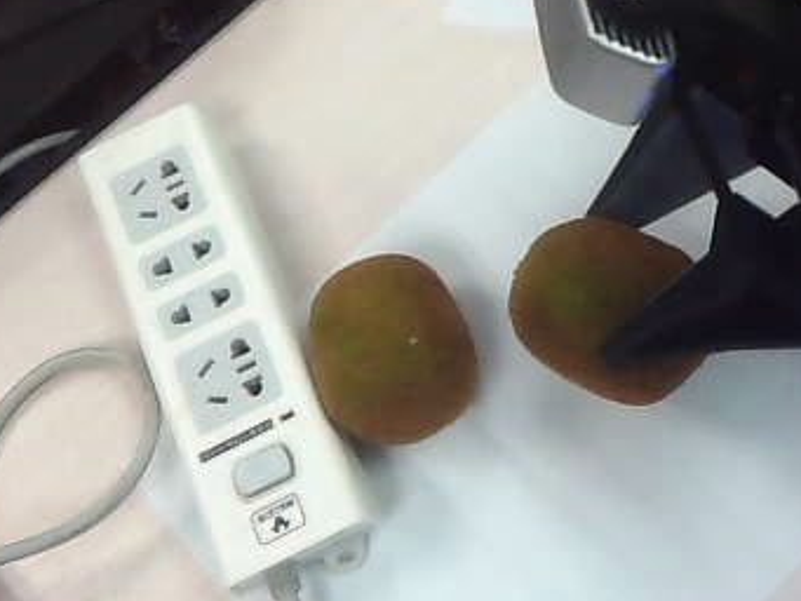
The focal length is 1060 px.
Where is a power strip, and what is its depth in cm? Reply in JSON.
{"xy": [276, 477], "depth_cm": 37.8}
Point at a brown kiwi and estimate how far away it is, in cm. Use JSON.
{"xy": [593, 271], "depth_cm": 34.2}
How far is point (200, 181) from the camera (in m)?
0.429
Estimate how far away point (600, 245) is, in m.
0.346
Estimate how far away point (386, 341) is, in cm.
37.1
